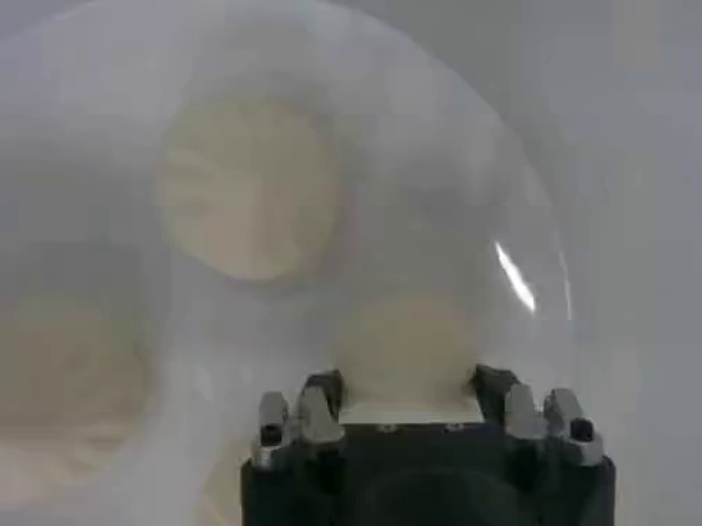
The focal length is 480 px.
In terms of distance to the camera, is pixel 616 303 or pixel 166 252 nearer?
pixel 166 252

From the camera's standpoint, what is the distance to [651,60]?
275 mm

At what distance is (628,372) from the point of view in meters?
0.283

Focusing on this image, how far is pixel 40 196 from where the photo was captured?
8.03 inches

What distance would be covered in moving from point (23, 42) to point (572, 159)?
0.874ft

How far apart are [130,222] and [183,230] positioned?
0.071 feet

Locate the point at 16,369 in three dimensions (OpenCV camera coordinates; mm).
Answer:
(-139, 44, 207)

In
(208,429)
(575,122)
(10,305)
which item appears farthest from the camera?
(575,122)

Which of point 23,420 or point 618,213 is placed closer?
point 23,420

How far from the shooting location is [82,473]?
8.52 inches

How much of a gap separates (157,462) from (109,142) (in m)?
0.144

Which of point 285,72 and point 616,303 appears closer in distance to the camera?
point 285,72

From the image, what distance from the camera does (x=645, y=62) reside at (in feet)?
0.900

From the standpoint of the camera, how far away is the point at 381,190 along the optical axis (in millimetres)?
238

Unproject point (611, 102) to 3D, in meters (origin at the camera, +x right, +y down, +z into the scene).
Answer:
(0.156, -0.096, 0.271)

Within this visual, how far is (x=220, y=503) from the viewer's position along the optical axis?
0.758 ft

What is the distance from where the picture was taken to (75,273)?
21.0 cm

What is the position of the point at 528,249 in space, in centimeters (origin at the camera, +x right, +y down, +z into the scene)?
(9.4, -0.7, 24.3)

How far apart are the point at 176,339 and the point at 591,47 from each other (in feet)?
0.902

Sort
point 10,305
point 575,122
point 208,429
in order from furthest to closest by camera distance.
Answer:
point 575,122, point 208,429, point 10,305

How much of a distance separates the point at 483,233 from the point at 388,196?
2.12 inches

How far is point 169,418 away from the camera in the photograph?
0.732 ft

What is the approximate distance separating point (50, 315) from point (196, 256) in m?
0.063
